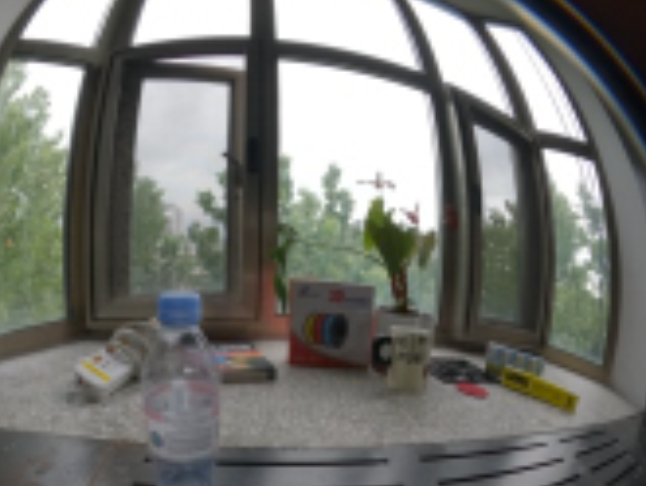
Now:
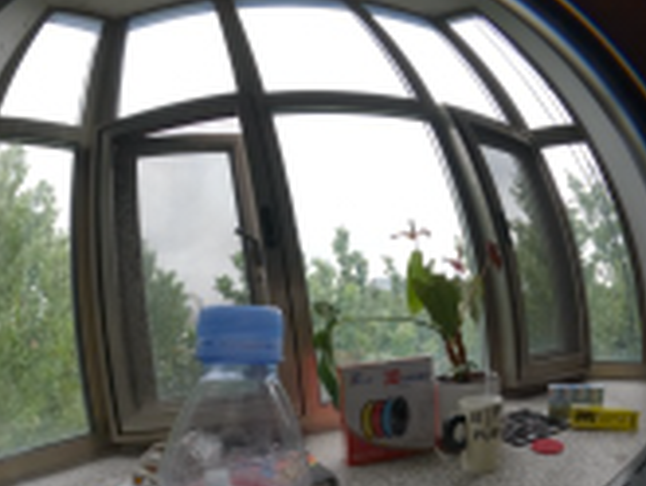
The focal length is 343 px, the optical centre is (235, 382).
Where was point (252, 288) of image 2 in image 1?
[230, 205]
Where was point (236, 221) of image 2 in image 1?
[225, 145]
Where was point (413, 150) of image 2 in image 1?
[409, 118]
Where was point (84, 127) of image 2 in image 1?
[98, 49]
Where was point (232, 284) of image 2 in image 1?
[214, 199]
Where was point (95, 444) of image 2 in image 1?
[70, 328]
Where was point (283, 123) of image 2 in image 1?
[287, 69]
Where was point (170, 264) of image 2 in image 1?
[157, 175]
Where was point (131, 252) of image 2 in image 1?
[125, 162]
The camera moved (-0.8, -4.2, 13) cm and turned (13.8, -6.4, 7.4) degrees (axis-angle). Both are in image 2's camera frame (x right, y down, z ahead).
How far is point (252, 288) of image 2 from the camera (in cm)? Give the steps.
Match in image 1: (230, 205)
Lens distortion: too large to triangulate
Estimated depth ≈ 100.8 cm
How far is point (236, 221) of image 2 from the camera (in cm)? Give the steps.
Match in image 1: (225, 145)
Lens distortion: too large to triangulate
Estimated depth ≈ 99.1 cm
